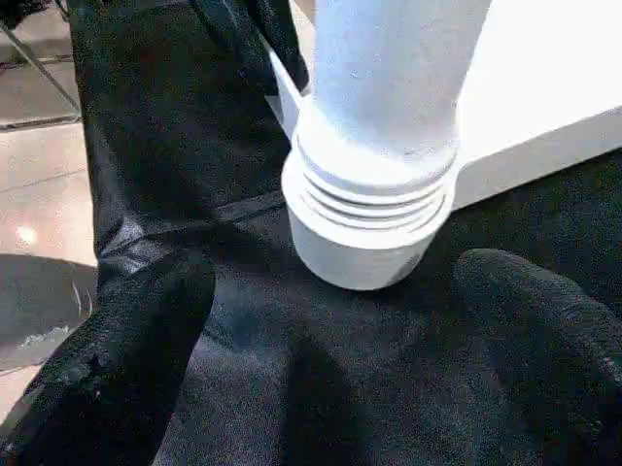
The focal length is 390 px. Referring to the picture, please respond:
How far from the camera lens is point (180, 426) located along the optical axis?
12.9cm

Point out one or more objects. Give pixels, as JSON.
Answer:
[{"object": "threaded socket collar", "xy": [369, 213]}]

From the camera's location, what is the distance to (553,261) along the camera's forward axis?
161 millimetres

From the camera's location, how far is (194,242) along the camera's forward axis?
0.166 meters
